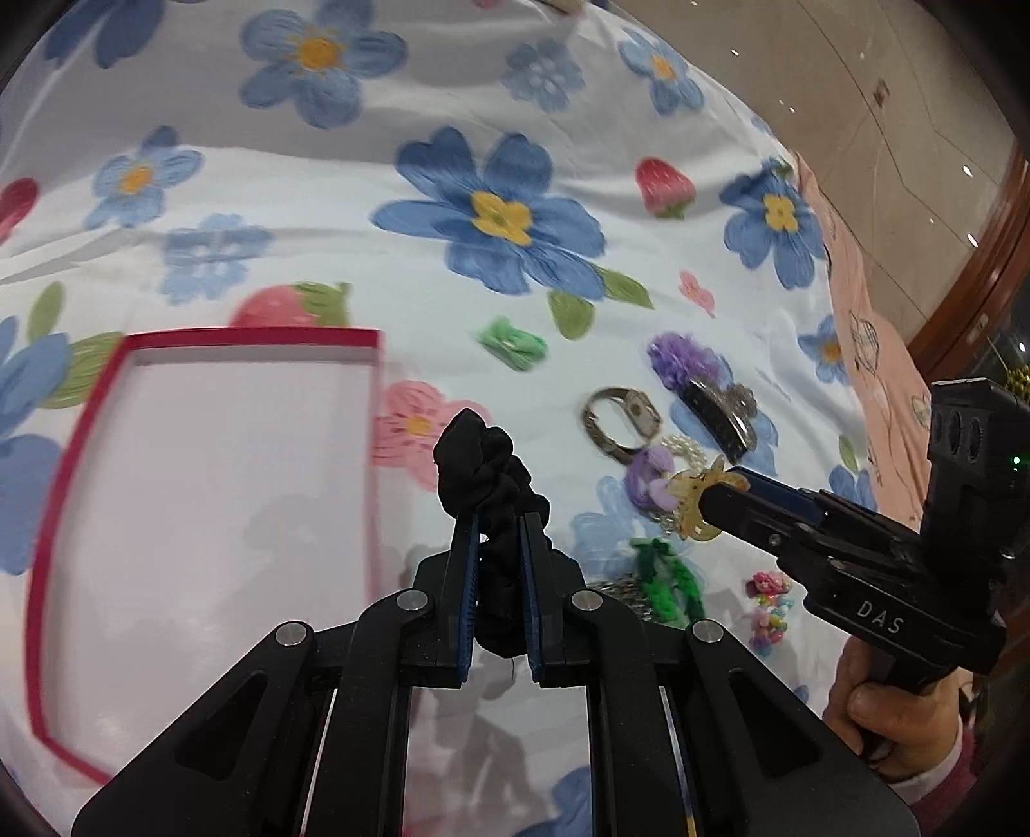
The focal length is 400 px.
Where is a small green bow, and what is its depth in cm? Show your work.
Pixel: (520, 349)
Endpoints: (485, 329), (539, 360)
Size in pixels = √((539 − 485)² + (360 − 329)²) = 62 px
Physical size ≈ 5.0 cm
Distance = focal length × physical size ÷ size in pixels = 400 × 5.0 ÷ 62 = 32.3 cm
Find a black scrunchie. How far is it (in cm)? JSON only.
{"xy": [484, 481], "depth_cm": 12.4}
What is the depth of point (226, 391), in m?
0.22
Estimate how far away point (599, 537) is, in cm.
23.9
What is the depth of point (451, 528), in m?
0.21
